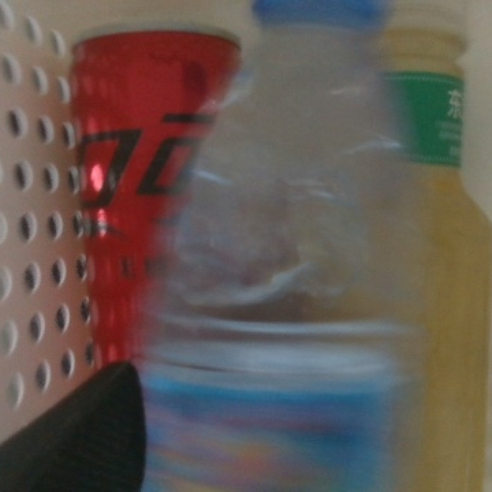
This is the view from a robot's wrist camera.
Query: how much to move the arm left or right and up or down so it lines up with the red soda can located at (x=140, y=164)
Result: 5.9 centimetres left, 2.4 centimetres up
Query: If I'm looking through this camera, how far away is the red soda can located at (x=140, y=164)?
Result: 20.3 centimetres
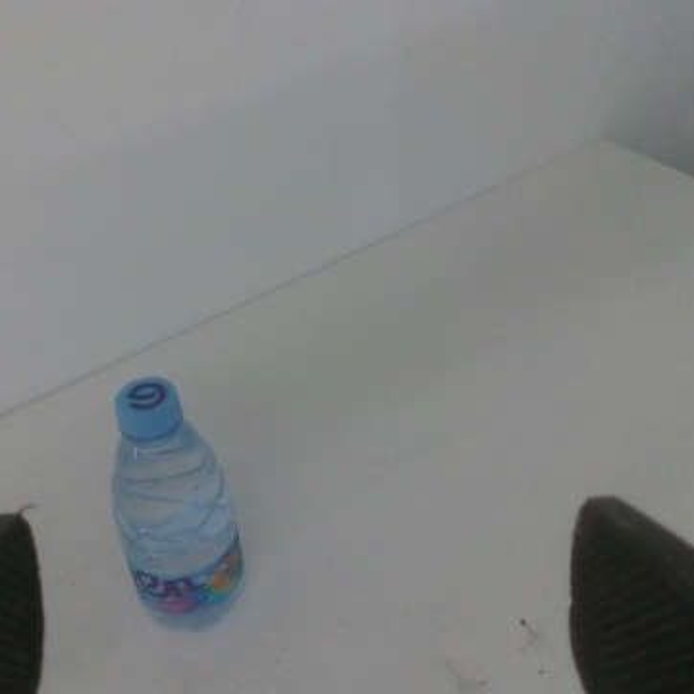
Query: If I'm looking through this camera, how far away is the bottle?
Result: 43.9 centimetres
